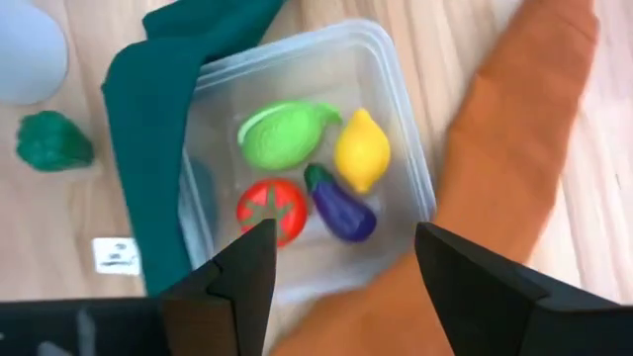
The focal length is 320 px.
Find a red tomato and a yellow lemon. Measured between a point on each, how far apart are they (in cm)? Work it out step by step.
Red tomato: at (272, 211), depth ≈ 23.8 cm
Yellow lemon: at (362, 150), depth ≈ 23.3 cm
Difference across the image ≈ 7.9 cm
Depth difference = 23.8 − 23.3 = 0.5 cm
Total distance = √(difference across the image² + depth difference²) = √(7.9² + 0.5²) = 7.9 cm
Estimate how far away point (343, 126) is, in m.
0.275
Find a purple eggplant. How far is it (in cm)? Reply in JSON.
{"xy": [342, 210], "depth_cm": 24.8}
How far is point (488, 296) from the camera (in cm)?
7.2
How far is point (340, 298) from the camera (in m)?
0.219
